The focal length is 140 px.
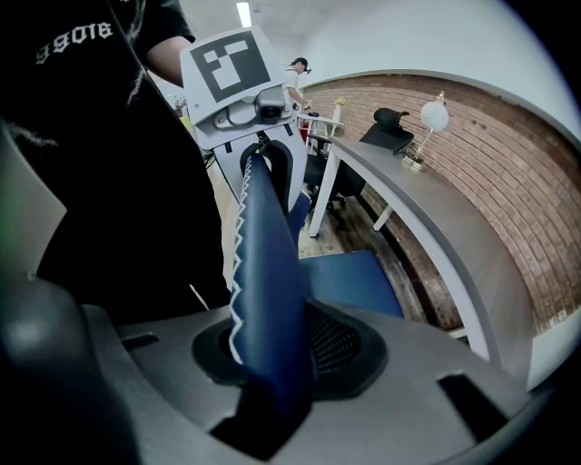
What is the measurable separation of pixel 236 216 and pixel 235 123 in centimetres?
116.5

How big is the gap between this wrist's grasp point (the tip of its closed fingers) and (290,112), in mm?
184

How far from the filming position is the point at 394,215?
1065 mm

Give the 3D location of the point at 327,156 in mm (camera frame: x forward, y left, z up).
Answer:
(691, -206, 412)

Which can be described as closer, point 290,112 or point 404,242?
point 290,112

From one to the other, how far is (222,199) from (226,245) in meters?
0.612

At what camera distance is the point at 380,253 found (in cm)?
105.9

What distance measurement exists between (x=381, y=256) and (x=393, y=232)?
26.3 cm

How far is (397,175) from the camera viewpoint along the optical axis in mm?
341

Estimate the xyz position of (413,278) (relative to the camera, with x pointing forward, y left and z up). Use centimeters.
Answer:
(86.1, -101.5, -39.3)

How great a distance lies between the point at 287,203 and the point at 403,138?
3.521 feet

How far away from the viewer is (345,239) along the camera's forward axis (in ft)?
3.724

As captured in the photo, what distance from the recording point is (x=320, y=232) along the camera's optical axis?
1160 mm

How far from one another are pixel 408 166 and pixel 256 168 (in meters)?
0.701

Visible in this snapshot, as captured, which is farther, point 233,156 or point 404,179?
point 404,179

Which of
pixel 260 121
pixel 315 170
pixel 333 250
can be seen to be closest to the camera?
pixel 260 121

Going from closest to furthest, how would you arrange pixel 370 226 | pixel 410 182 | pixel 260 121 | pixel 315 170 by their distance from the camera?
pixel 260 121 → pixel 410 182 → pixel 315 170 → pixel 370 226

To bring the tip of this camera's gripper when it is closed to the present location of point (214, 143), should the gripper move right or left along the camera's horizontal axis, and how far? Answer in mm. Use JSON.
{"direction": "left", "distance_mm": 68}

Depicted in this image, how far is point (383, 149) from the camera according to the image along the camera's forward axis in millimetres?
610

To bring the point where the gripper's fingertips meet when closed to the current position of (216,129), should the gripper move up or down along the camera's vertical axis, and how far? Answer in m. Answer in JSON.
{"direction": "up", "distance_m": 0.154}

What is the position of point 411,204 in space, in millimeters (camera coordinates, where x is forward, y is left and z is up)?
(258, -289, 62)

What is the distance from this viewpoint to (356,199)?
62.23 inches

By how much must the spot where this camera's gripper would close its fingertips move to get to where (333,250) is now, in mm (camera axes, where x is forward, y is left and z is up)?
(945, -352, -103)

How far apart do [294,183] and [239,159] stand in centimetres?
6.8

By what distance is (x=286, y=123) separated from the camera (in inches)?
5.01

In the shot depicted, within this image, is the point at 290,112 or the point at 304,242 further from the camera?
the point at 304,242

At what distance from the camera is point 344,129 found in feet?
5.227
